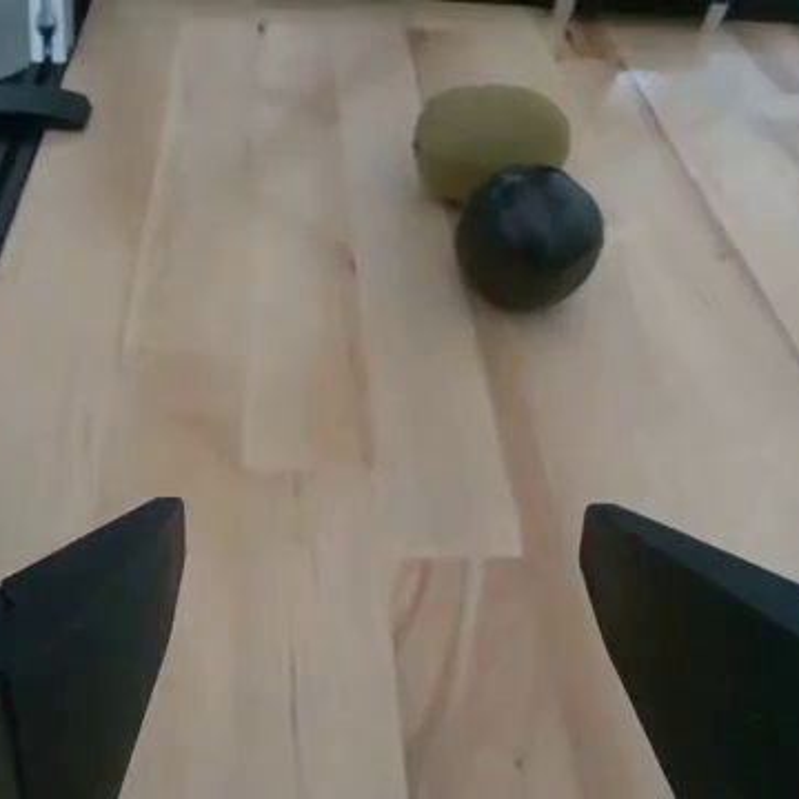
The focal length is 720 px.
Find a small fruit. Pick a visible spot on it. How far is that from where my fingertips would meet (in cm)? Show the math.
Where the fingertips would meet: at (400, 528), depth ≈ 10.9 cm
Small fruit: at (491, 125), depth ≈ 31.3 cm
Ahead = object depth - fingertip depth = 31.3 - 10.9 = 20.4 cm
Right of the fingertips ≈ 6.0 cm
Down from the fingertips ≈ -14.1 cm
Distance = √(ahead² + right² + down²) = √(20.4² + 6.0² + (-14.1)²) = 25.5 cm
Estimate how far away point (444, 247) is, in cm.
32.5
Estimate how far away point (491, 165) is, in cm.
31.5
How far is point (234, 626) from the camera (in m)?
0.210
